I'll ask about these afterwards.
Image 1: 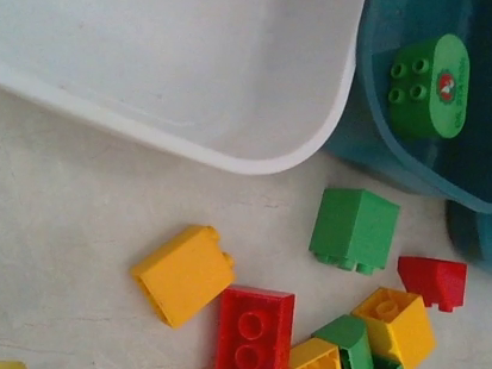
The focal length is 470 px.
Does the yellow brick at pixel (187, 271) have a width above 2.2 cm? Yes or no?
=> yes
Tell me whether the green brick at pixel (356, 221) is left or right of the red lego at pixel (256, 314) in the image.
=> right
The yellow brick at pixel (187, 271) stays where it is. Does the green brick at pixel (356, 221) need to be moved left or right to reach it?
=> left
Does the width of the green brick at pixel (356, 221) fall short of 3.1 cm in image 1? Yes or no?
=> no
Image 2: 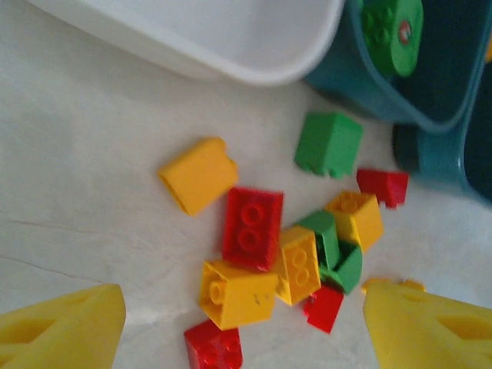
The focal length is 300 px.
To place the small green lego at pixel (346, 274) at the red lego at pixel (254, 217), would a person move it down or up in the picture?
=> up
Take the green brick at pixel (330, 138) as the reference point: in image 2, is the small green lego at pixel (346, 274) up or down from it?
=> down
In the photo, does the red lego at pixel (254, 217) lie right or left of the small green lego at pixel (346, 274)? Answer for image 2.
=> left
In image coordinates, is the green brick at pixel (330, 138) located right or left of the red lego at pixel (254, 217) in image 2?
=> right
